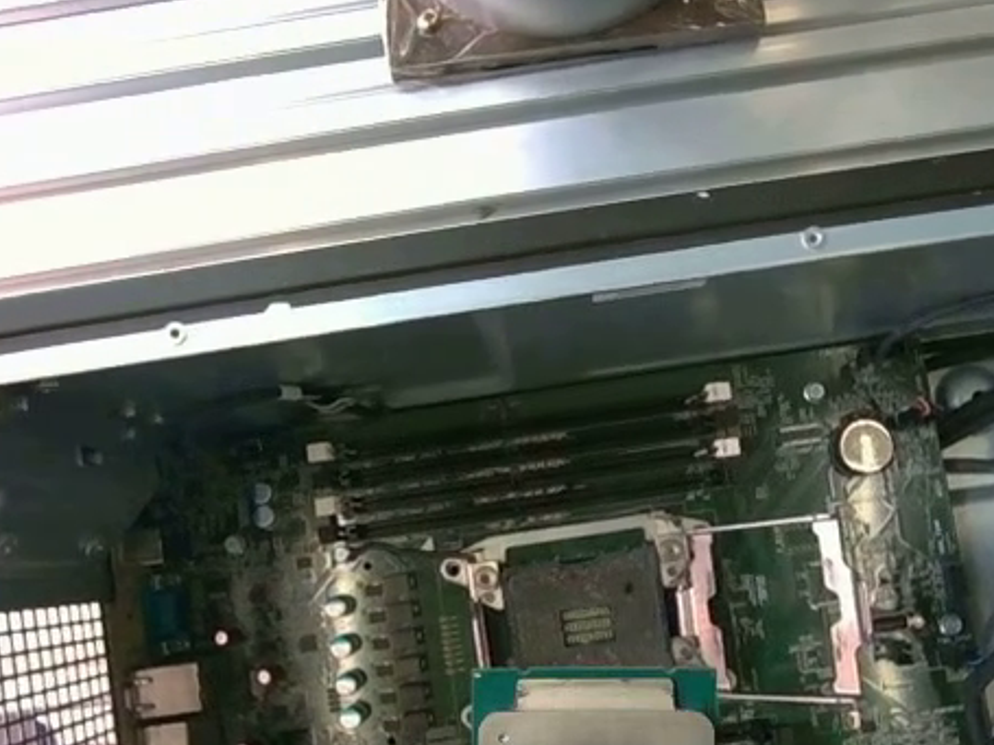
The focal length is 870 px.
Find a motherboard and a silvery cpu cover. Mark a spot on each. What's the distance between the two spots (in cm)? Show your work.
Motherboard: pixel (739, 521), depth ≈ 32.8 cm
Silvery cpu cover: pixel (468, 7), depth ≈ 35.2 cm
Offset across the image ≈ 23.3 cm
Depth offset = 35.2 - 32.8 = 2.4 cm
Straight-line distance = sqrt(offset across the image^2 + depth offset^2) = sqrt(23.3^2 + 2.4^2) = 23.4 cm
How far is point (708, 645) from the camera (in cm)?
31.5
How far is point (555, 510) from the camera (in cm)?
32.9
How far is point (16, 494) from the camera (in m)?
0.22
